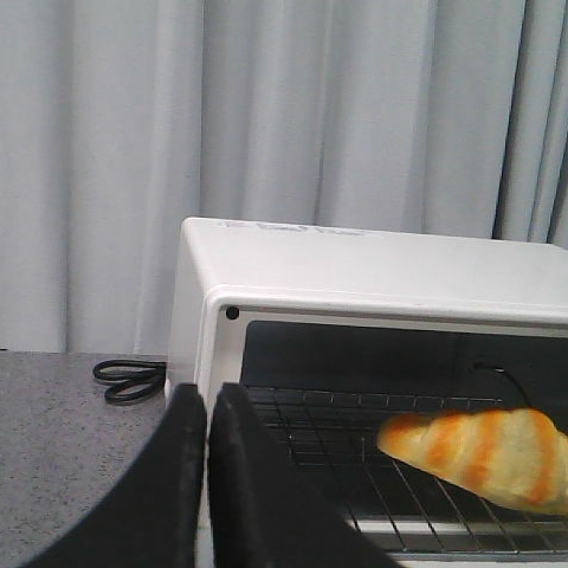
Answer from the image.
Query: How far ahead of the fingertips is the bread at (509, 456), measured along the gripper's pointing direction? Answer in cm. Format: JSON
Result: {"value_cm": 19.0}
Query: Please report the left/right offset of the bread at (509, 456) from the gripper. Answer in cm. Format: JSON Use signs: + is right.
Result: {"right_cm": 18.2}
